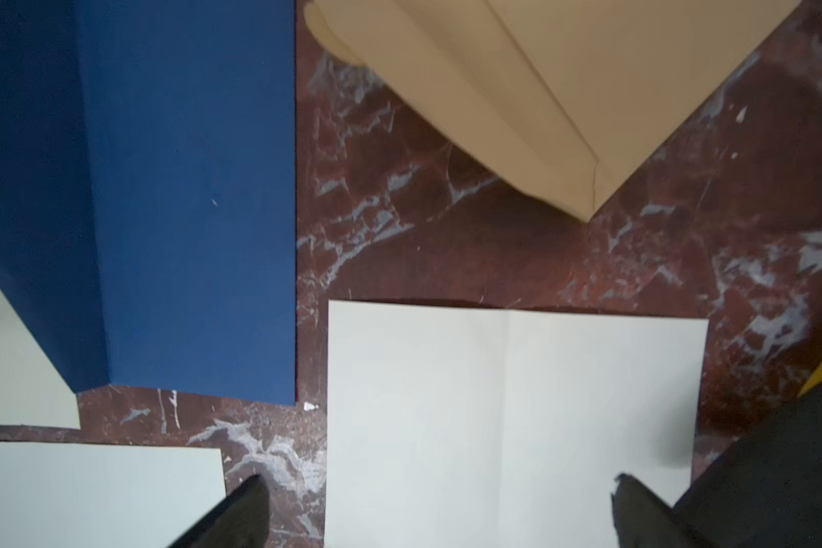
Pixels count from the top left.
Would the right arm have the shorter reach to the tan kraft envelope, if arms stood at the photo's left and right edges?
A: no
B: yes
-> B
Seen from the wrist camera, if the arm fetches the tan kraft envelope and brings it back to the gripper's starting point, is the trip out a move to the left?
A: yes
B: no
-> B
